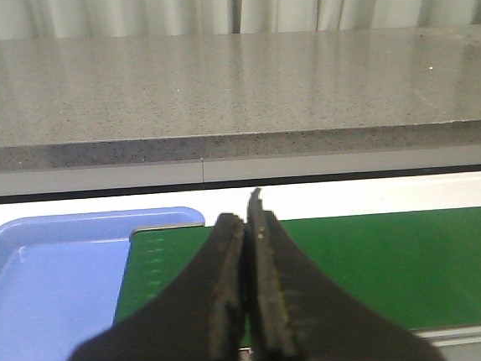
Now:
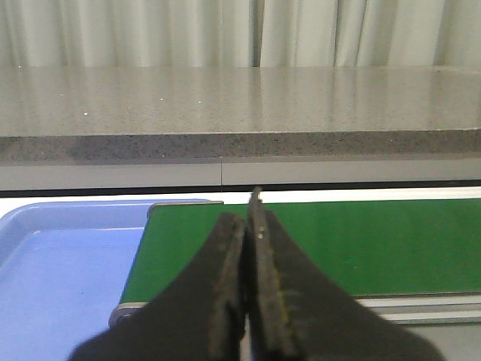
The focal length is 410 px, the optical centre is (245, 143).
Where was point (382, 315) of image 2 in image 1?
hidden
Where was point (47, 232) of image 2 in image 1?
[33, 248]
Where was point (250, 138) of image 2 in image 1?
[229, 139]
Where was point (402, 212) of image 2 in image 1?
[375, 229]
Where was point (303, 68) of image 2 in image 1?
[285, 34]
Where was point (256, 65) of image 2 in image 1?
[237, 30]
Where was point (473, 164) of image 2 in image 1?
[447, 154]
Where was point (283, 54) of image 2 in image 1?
[264, 18]
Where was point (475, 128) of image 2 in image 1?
[451, 121]
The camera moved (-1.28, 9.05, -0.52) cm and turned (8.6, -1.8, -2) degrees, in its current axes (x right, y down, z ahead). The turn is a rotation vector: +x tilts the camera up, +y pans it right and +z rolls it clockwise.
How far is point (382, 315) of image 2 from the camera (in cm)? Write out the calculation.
Same point in image 1: hidden, so can't triangulate
Depth by eye ≈ 30.5 cm
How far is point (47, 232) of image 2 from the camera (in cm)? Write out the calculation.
Same point in image 1: (33, 248)
Lens distortion: small
With the camera's turn undone = (33, 248) rotated by (-8.6, 1.8, 2) degrees = (34, 307)
Shift in y = 307 - 232 = 75 px
Pixels from centre = 307 - 143 = 164 px
Depth = (focal length · move down - pixels from centre · move ahead) / shift = (410 · 9.05 - 164 · (-0.52)) / 75 = (3710.5 - (-85.28)) / 75 = 3795.78 / 75 = 50.6 cm
